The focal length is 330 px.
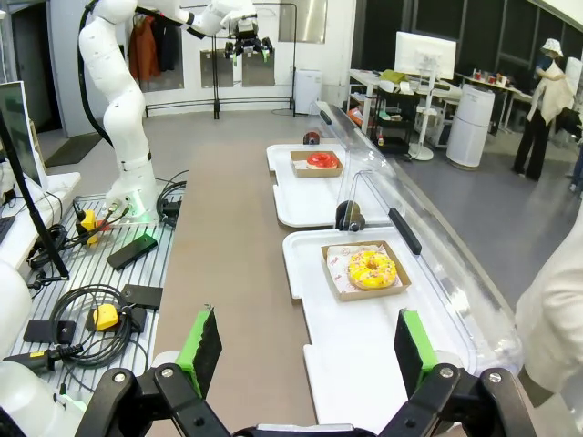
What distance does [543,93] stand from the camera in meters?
2.596

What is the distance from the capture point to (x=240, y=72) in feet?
12.249

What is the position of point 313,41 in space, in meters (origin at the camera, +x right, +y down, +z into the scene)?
(0.249, -2.194, 3.480)

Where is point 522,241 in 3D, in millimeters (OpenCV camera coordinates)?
(1825, 119, 2178)

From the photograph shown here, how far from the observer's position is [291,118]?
386.5 centimetres

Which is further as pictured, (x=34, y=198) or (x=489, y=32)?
(x=489, y=32)

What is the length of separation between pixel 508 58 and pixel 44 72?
6.602 m

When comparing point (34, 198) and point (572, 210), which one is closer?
point (34, 198)

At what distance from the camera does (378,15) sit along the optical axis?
320.3cm

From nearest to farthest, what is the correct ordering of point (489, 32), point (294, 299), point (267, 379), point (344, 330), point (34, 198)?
point (267, 379) < point (344, 330) < point (294, 299) < point (34, 198) < point (489, 32)

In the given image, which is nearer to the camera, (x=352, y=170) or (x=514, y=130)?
(x=352, y=170)

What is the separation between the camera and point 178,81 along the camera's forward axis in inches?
145.66

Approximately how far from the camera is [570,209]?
266.7 centimetres

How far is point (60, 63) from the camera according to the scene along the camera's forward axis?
3033mm

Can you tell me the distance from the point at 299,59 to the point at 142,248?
3.462 metres

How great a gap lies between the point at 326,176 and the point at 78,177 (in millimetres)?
996

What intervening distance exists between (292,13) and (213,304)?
3757 mm

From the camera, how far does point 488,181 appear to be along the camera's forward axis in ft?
9.740

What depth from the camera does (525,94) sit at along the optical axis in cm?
371.6

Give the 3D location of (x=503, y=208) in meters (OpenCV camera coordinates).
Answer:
(1.895, -0.161, 2.552)

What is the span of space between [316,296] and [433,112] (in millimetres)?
3214

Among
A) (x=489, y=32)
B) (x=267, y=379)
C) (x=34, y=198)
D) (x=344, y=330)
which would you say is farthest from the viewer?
(x=489, y=32)

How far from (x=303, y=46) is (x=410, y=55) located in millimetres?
1502
